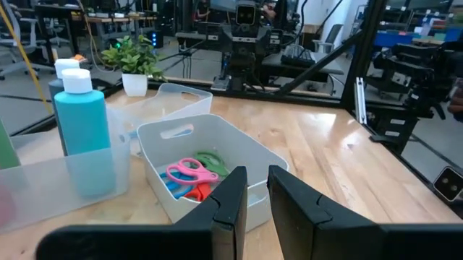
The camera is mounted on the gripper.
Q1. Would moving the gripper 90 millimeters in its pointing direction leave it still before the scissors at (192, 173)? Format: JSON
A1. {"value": true}

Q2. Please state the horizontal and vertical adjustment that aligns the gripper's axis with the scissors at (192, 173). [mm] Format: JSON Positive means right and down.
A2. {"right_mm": -73, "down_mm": 122}

